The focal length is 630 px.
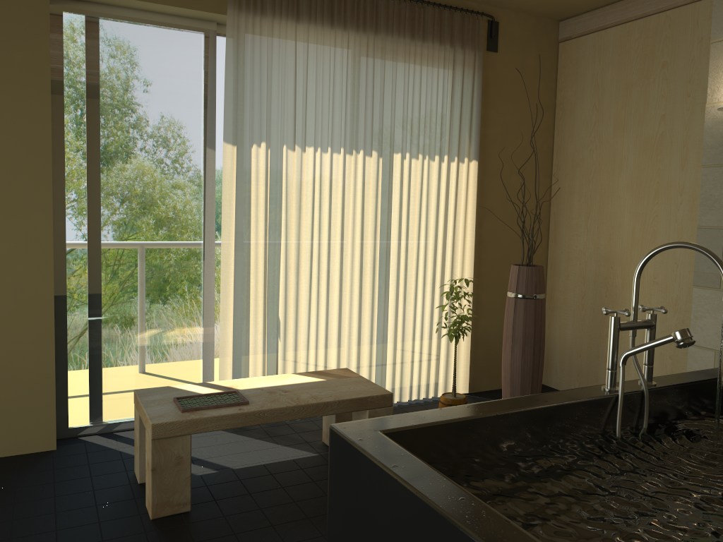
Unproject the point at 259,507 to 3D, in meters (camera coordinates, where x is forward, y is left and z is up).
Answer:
(2.67, 0.44, -1.05)

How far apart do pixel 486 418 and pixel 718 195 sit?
2.20 metres

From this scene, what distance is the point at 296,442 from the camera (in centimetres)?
341

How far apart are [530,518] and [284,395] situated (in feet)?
5.74

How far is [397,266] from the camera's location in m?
4.02

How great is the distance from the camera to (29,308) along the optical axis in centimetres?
311

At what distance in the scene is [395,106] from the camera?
3.90 metres

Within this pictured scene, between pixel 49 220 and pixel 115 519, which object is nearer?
pixel 115 519

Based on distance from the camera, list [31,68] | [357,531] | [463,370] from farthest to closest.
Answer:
1. [463,370]
2. [31,68]
3. [357,531]

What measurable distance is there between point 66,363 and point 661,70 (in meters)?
3.82

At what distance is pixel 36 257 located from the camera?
10.2 feet

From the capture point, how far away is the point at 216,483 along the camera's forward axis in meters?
2.88

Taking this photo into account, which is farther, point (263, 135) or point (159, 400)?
point (263, 135)

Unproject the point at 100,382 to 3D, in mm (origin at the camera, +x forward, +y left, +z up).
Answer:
(3455, 1440, -670)

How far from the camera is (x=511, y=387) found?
364 cm

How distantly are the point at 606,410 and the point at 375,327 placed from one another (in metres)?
2.21

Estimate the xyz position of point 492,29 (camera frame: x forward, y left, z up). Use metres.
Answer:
(4.21, -0.88, 1.56)

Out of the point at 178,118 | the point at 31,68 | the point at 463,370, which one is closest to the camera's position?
the point at 31,68

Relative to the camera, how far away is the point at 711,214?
316 cm

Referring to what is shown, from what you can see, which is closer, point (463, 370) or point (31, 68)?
point (31, 68)

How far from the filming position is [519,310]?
359 cm

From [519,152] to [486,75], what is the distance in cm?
59

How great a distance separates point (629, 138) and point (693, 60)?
578 mm
